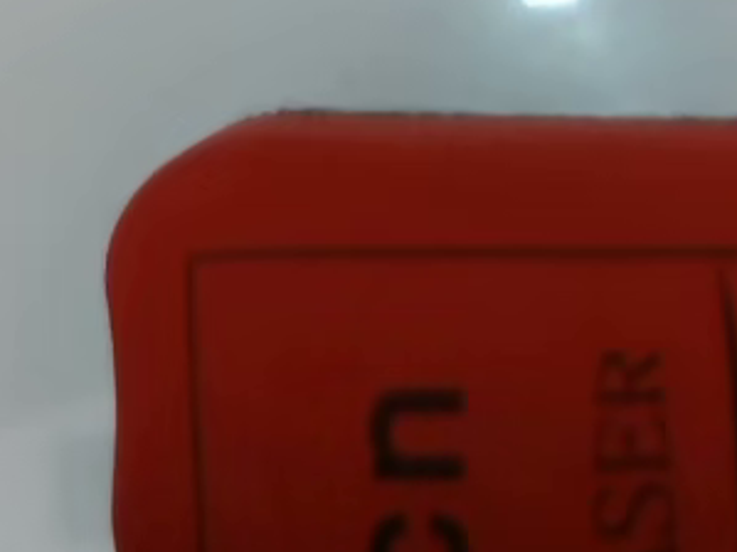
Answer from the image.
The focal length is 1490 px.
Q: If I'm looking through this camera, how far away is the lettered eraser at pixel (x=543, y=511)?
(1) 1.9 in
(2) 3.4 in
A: (2) 3.4 in
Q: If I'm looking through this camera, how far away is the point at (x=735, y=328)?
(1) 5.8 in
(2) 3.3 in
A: (2) 3.3 in
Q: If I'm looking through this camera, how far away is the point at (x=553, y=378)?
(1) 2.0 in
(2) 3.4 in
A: (2) 3.4 in
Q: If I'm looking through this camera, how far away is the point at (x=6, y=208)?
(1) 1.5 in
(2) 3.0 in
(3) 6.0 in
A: (3) 6.0 in
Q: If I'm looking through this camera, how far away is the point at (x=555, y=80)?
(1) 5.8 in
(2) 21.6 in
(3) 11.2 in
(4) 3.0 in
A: (1) 5.8 in
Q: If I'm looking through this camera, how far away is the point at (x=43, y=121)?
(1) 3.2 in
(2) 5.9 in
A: (2) 5.9 in
